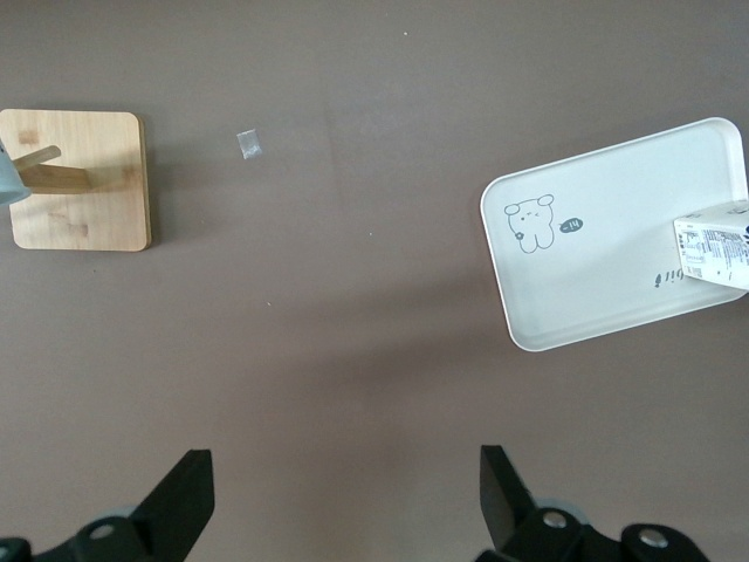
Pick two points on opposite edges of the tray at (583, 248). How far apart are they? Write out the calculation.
Physical size ~ 21.9 cm
Edge pixels: (602, 149), (648, 321)
Size in the image = sqrt((648 - 602)**2 + (321 - 149)**2) = 178 px
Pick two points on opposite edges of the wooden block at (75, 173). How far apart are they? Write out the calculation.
Physical size ~ 15.8 cm
Edge pixels: (75, 111), (75, 248)
Size in the image = 248 - 111 = 137 px
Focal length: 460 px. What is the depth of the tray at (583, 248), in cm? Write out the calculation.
Depth = focal length * physical size / size in the image = 460 * 21.9 / 178 = 56.6 cm
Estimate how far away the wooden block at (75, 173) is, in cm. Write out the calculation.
Depth = focal length * physical size / size in the image = 460 * 15.8 / 137 = 53.1 cm
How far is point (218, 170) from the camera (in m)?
0.536
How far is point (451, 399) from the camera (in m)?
0.583
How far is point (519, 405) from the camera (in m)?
0.584
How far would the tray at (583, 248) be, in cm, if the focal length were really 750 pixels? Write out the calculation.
Depth = focal length * physical size / size in the image = 750 * 21.9 / 178 = 92.3 cm
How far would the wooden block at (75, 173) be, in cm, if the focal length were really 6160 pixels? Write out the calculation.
Depth = focal length * physical size / size in the image = 6160 * 15.8 / 137 = 710.4 cm
